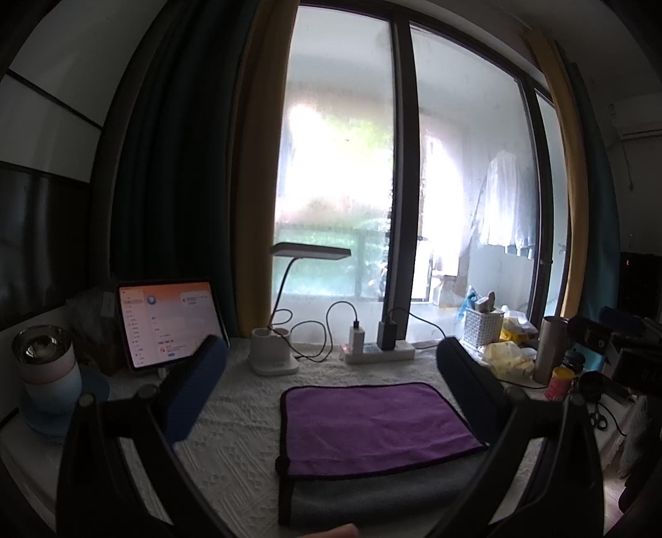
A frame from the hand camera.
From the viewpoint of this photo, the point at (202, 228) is 21.3 in away.
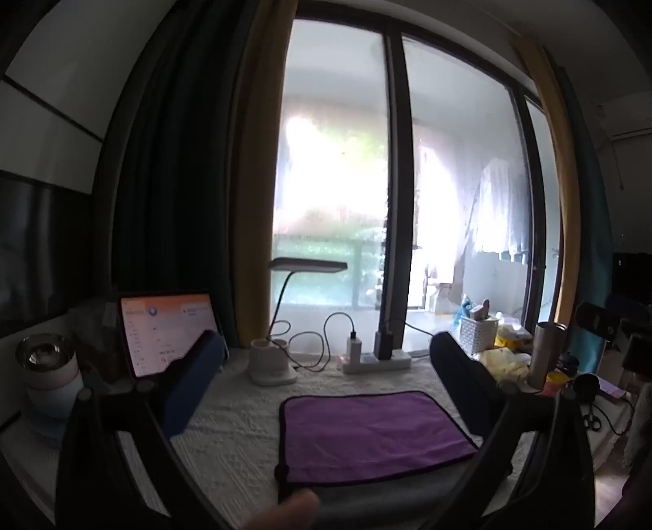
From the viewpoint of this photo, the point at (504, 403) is 2.2 in away.
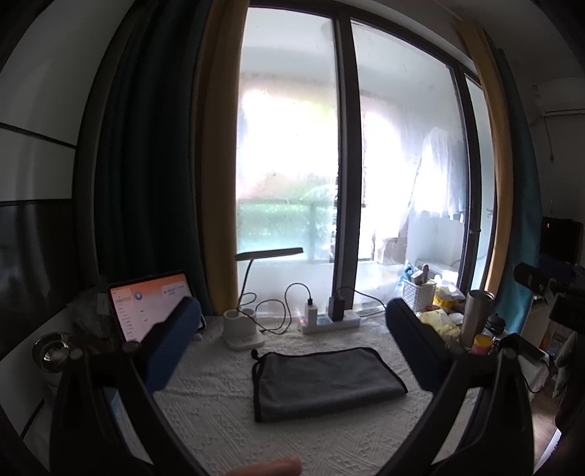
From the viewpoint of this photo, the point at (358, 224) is 31.8 in away.
